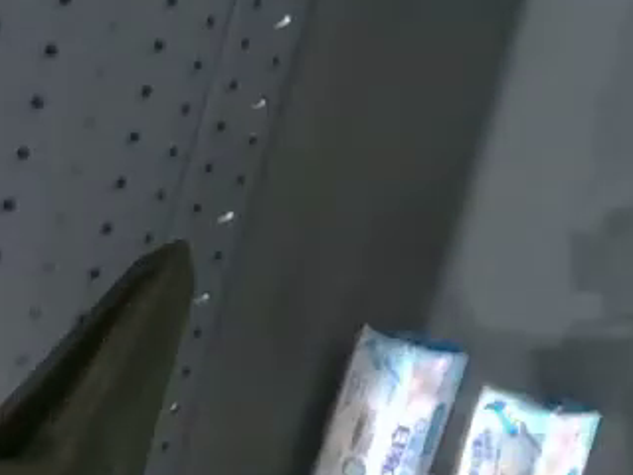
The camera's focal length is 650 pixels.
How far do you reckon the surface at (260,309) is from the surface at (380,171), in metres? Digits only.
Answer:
0.125
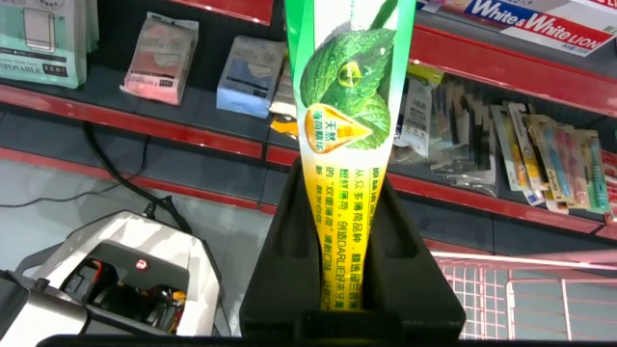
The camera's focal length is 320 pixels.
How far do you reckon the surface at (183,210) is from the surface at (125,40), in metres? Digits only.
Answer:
0.619
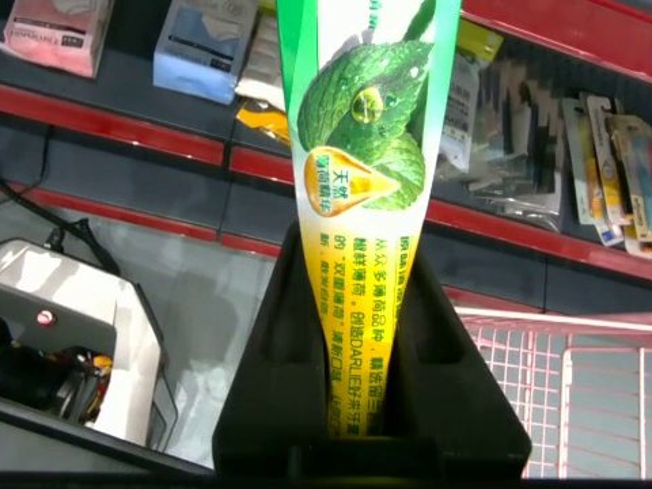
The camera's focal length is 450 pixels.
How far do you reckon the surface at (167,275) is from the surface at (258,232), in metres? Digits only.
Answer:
0.266
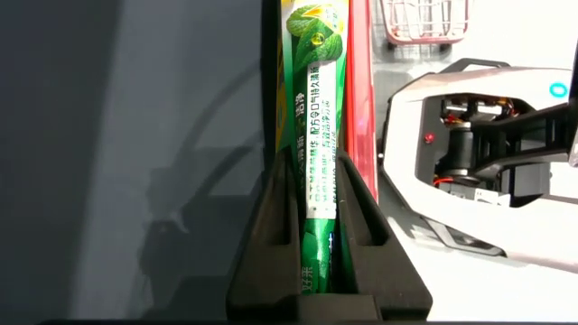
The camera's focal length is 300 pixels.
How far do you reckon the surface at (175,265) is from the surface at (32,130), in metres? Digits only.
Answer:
0.131
